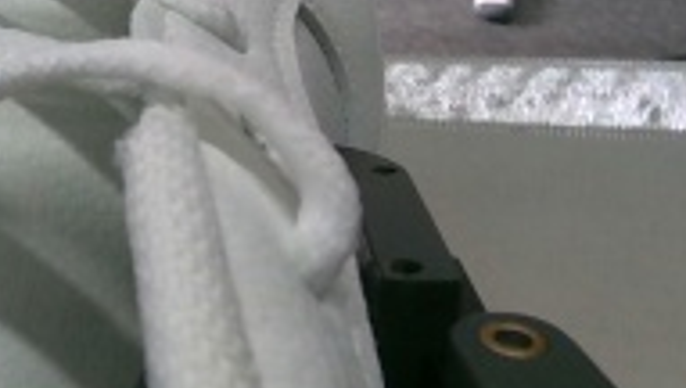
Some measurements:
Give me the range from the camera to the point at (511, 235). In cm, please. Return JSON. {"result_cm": 22.5}
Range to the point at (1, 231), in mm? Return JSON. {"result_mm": 94}
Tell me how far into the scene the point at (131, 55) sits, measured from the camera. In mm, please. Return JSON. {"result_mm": 80}
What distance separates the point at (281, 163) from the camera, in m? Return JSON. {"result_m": 0.080}
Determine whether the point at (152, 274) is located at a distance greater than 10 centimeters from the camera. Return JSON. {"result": false}
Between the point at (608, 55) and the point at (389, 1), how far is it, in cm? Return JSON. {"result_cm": 42.8}
